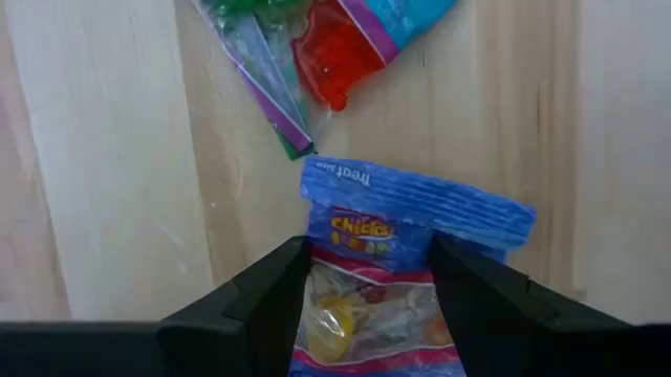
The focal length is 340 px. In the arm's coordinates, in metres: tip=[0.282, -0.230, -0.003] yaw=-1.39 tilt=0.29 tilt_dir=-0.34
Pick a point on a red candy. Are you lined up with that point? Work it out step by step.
Red candy: pixel (337, 57)
Spot straight below the gripper: (369, 250)
Offset right in the image: about -0.012 m
Offset up in the image: about 0.056 m
Image right, in the arm's axes = (cos(yaw), sin(yaw)) = (cos(-1.39), sin(-1.39)) = (0.180, -0.984)
Image up, in the arm's axes = (-sin(yaw), cos(yaw)) = (0.984, 0.180)
Move = offset right * image right + offset up * image up = -0.012 * (0.180, -0.984) + 0.056 * (0.984, 0.180) = (0.053, 0.022) m
New position = tip + move = (0.282, -0.230) + (0.053, 0.022) = (0.335, -0.208) m
Distance to move = sqrt(0.053^2 + 0.022^2) = 0.057 m
Lined up (within 0.02 m)? 0.057 >= 0.02, so no
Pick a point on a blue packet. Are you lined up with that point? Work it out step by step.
Blue packet: pixel (383, 205)
Spot straight below the gripper: (369, 250)
Offset right in the image: about 0.001 m
Offset up in the image: about 0.016 m
Image right, in the arm's axes = (cos(yaw), sin(yaw)) = (cos(-1.39), sin(-1.39)) = (0.180, -0.984)
Image up, in the arm's axes = (-sin(yaw), cos(yaw)) = (0.984, 0.180)
Move = offset right * image right + offset up * image up = 0.001 * (0.180, -0.984) + 0.016 * (0.984, 0.180) = (0.016, 0.002) m
New position = tip + move = (0.282, -0.230) + (0.016, 0.002) = (0.298, -0.228) m
Distance to move = sqrt(0.016^2 + 0.002^2) = 0.016 m
Lined up (within 0.02 m)? 0.016 < 0.02, so yes
